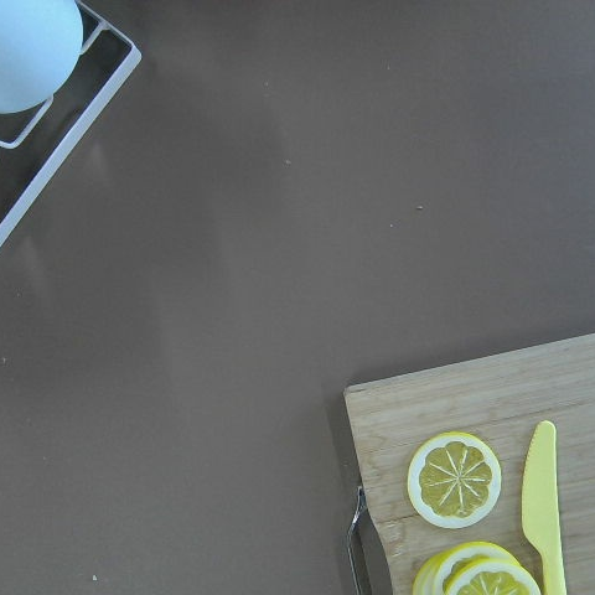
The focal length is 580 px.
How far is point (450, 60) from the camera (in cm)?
37.6
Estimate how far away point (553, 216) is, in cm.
37.5
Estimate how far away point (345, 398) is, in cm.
36.0
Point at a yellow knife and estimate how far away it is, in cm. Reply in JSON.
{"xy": [538, 492], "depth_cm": 35.4}
